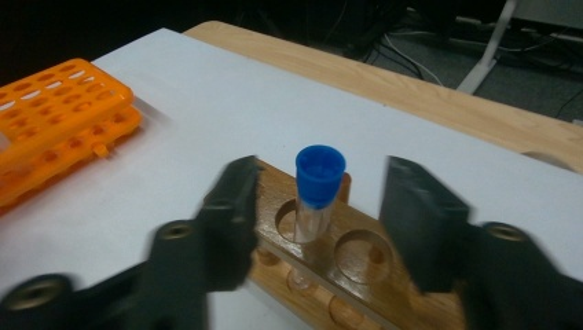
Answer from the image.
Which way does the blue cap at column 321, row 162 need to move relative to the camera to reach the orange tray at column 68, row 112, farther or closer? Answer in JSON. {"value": "farther"}
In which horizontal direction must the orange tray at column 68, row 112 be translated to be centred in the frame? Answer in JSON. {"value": "right"}
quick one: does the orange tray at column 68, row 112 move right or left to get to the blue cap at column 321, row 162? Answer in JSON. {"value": "right"}
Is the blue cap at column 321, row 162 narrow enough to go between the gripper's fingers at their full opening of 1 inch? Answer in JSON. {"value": true}
